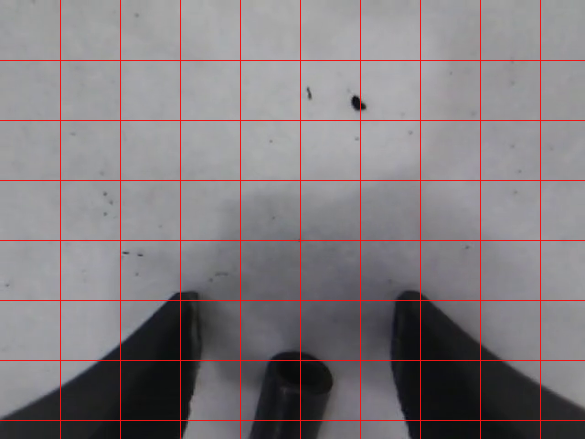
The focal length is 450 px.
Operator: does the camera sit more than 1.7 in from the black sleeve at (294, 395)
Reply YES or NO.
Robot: YES
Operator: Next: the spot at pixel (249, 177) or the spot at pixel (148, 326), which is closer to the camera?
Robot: The spot at pixel (148, 326)
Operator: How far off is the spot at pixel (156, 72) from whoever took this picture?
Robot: 4 in
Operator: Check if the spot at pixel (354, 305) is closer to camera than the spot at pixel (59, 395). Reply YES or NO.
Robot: NO
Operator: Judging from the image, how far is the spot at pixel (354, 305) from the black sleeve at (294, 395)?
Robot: 1 in
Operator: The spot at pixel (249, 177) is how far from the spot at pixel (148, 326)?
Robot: 2 in
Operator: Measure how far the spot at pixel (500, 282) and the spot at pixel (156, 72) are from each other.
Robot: 4 in
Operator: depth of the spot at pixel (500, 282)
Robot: 5 in
